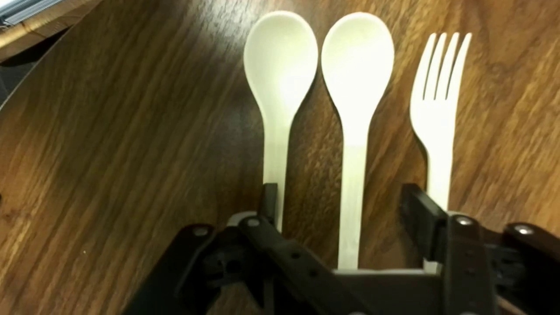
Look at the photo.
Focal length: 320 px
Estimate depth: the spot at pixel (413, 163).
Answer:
0.178 m
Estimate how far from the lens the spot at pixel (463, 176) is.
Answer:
0.180 m
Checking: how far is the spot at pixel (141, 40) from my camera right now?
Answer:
0.168 m
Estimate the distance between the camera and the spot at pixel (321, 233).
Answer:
0.178 m
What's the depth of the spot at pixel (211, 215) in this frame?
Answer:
0.175 m
